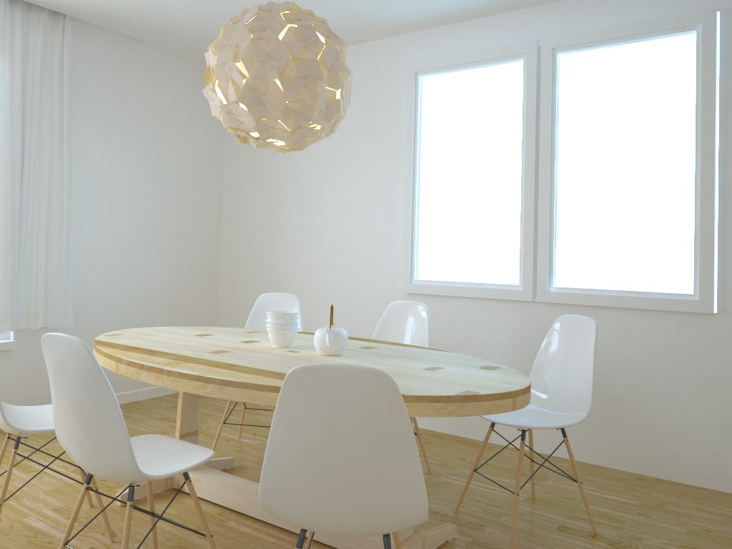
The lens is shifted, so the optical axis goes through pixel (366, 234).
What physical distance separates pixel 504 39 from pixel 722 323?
208cm

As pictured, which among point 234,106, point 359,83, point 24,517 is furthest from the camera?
point 359,83

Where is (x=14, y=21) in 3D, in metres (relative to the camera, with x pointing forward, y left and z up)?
(4.00, 2.22, 1.35)

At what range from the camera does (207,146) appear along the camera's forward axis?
534 cm

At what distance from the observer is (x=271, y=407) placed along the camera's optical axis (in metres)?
4.68

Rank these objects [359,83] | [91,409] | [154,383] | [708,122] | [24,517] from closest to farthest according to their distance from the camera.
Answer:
[91,409] → [154,383] → [24,517] → [708,122] → [359,83]

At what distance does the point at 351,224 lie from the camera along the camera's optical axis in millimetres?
4646

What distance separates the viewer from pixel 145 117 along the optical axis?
484 centimetres

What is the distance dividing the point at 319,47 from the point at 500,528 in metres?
2.15

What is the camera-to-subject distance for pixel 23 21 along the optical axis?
13.4 ft

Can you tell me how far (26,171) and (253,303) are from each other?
6.41ft

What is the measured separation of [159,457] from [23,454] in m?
1.86

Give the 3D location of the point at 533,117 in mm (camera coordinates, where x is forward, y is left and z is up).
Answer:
(3818, -1012, 706)

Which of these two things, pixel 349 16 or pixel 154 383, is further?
pixel 349 16

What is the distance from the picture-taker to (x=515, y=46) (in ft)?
12.8

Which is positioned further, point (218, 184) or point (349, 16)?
point (218, 184)

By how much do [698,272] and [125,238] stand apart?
3.80 meters

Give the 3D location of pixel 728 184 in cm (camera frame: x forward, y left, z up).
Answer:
(325, -186, 26)

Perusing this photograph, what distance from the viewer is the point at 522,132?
3.87 meters

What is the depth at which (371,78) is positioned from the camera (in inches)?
181

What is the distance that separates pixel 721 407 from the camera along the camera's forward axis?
323cm

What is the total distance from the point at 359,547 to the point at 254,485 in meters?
0.68

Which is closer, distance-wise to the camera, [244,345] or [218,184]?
[244,345]
